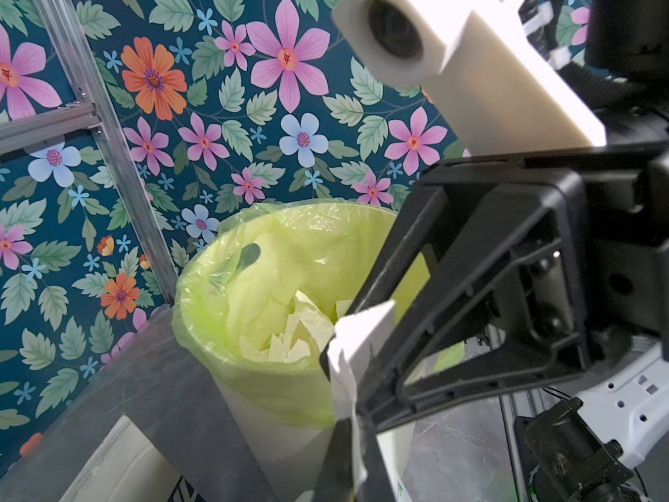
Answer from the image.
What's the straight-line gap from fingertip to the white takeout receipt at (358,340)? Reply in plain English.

The fingertips are 1.1 inches from the white takeout receipt at (358,340).

